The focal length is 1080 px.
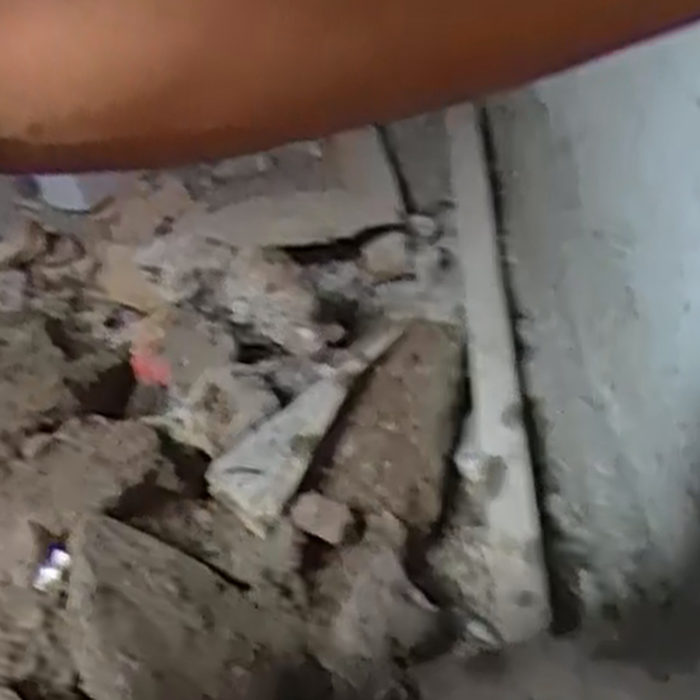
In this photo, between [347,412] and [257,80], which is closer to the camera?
[257,80]

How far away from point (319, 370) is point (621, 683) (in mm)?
581

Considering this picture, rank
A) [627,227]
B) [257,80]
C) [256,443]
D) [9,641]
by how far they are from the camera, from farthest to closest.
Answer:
[256,443], [627,227], [9,641], [257,80]

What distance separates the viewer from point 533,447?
3.779 feet

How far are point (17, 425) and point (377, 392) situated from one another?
0.371 metres

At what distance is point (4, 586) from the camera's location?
32.79 inches

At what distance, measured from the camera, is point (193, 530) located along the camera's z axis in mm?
981

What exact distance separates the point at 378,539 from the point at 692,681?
36.3cm

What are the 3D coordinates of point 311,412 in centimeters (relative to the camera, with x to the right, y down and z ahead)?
(-3.9, 6.3, 107.1)

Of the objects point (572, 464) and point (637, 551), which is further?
point (572, 464)

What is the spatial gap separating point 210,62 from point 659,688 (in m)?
0.579

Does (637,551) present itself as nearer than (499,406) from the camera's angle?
Yes

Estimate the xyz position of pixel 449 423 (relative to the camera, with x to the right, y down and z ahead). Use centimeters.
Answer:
(10.6, 8.0, 116.9)

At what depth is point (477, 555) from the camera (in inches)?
41.65

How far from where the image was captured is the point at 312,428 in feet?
3.464

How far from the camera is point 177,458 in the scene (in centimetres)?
109.2

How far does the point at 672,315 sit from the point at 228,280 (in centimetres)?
53.0

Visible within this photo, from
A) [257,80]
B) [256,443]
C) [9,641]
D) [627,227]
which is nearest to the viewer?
[257,80]

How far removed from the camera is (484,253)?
1.435 metres

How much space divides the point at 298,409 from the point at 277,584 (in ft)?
0.700

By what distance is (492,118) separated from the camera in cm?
165.3

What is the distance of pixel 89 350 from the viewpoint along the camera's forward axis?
4.182 feet

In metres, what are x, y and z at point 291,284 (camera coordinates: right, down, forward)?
(-0.065, -0.071, 1.197)
